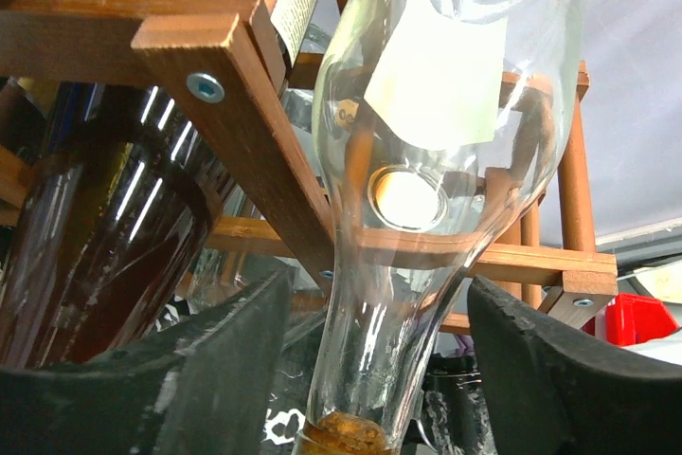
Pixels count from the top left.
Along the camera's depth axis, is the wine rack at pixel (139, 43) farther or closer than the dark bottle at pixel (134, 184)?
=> closer
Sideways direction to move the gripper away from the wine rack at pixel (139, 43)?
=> right
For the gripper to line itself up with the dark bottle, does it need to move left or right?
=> left
